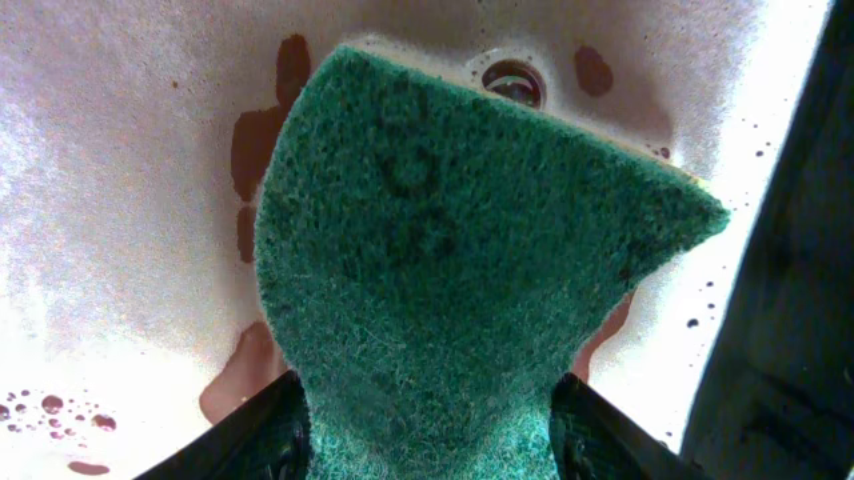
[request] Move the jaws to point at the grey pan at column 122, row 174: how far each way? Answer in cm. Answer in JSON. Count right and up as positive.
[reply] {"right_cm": -5.9, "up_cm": 4.7}
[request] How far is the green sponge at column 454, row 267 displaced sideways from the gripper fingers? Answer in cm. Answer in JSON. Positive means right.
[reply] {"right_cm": 0.5}
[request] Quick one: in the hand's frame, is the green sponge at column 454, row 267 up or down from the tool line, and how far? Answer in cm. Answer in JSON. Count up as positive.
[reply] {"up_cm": 3.7}
